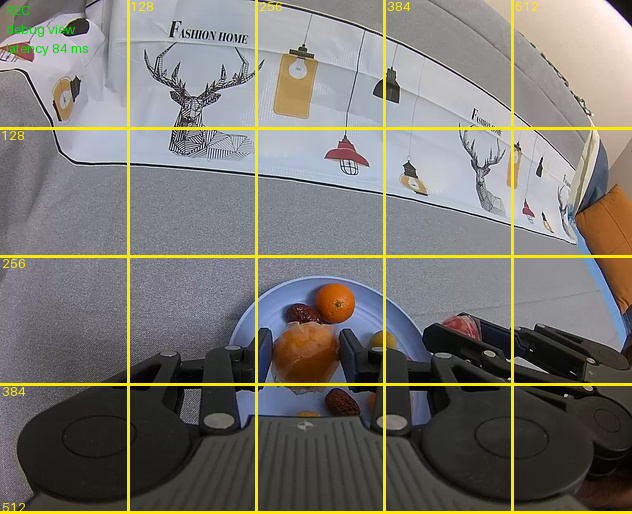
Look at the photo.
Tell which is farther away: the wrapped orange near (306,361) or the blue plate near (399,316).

the blue plate

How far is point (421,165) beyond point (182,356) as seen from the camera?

30.7 cm

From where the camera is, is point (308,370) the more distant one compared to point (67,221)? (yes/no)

no

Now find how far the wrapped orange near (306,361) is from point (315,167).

35.1 cm

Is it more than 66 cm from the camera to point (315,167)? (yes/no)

no

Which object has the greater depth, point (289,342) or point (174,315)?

point (174,315)

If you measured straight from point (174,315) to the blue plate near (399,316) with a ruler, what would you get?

21.8 cm

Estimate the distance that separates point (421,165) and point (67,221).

58.3 cm

